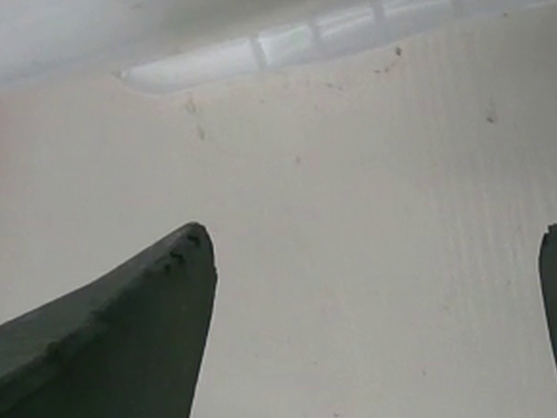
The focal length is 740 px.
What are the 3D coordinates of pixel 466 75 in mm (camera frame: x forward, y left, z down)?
(259, -68, -48)

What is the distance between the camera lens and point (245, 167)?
34.3cm

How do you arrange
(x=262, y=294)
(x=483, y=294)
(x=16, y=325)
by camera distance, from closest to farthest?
(x=16, y=325) → (x=483, y=294) → (x=262, y=294)

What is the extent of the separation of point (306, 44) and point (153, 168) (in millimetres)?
121

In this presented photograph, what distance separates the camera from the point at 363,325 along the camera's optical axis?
1.104 feet

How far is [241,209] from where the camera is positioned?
355 millimetres

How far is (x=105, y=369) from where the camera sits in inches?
3.83

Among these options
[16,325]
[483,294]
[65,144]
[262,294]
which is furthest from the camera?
[65,144]

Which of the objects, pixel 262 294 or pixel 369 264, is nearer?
pixel 369 264

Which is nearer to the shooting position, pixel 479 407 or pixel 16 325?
pixel 16 325

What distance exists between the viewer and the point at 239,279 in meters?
0.375

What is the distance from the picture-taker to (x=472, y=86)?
25.9 cm

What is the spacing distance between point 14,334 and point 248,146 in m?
0.245

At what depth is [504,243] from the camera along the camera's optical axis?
0.904 feet

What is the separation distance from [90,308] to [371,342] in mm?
249

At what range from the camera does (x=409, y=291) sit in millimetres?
313

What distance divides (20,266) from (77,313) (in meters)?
0.417

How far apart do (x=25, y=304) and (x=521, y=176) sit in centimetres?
35.8

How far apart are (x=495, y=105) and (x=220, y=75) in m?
0.129

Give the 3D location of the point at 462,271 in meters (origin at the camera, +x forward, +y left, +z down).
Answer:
(0.293, -0.074, 0.025)

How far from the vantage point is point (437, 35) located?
0.853ft

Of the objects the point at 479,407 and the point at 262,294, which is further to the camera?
the point at 262,294

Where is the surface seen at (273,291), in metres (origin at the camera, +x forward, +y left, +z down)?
(0.364, 0.001, 0.039)
